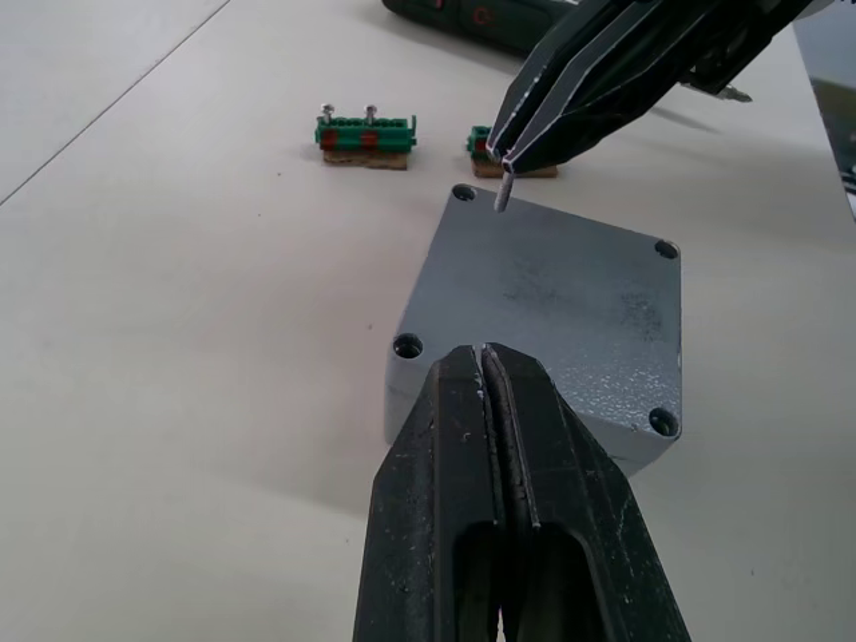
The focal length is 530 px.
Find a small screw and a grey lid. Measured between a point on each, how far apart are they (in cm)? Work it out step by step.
Small screw: at (502, 198), depth: about 15.6 cm
Grey lid: at (562, 302), depth: about 14.5 cm
Gap across the image: about 3.5 cm
Depth gap = 15.6 - 14.5 = 1.1 cm
Straight-line distance = sqrt(gap across the image^2 + depth gap^2) = sqrt(3.5^2 + 1.1^2) = 3.7 cm
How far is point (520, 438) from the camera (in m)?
0.065
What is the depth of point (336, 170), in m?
0.249
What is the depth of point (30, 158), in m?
0.233
